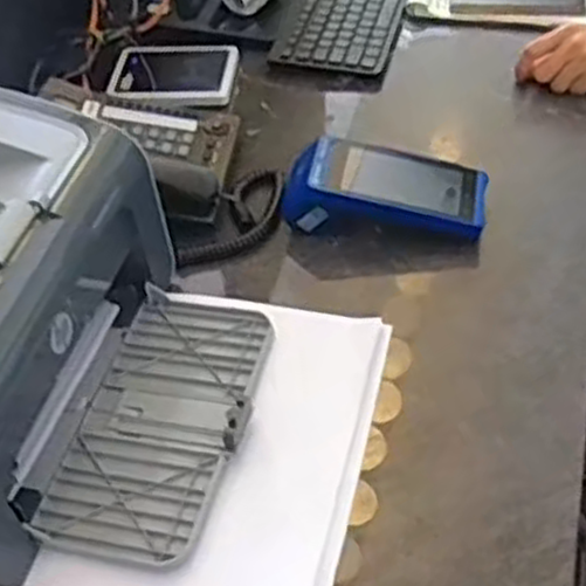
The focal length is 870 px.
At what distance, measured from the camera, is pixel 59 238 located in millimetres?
641

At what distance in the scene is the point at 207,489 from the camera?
2.085ft

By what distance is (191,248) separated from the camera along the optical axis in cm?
83.1

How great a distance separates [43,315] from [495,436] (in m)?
0.346

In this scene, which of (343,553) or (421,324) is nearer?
(343,553)

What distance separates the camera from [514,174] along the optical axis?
3.112ft

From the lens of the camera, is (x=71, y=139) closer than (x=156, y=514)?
No

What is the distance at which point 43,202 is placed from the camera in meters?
0.643

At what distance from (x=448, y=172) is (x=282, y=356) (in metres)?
0.252

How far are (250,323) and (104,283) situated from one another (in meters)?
0.128

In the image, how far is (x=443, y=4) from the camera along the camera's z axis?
3.560ft

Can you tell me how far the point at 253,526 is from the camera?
0.611 meters

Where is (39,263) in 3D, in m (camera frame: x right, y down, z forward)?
(-0.178, -0.019, 0.621)

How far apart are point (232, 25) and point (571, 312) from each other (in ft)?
1.866

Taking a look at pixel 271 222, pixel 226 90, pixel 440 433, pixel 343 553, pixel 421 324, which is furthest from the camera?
pixel 226 90

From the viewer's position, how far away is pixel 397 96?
103.3 cm

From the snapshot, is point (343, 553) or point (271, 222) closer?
point (343, 553)

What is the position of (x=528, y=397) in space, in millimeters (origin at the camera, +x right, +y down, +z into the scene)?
(186, 83, 682)

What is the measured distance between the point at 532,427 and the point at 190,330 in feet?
0.964

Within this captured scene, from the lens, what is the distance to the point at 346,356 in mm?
715

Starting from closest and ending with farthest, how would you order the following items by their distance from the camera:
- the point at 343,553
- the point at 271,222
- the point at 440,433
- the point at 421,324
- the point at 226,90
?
1. the point at 343,553
2. the point at 440,433
3. the point at 421,324
4. the point at 271,222
5. the point at 226,90

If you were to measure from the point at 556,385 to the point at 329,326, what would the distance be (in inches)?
7.51

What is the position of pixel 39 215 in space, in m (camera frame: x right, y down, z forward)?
(-0.182, -0.054, 0.639)
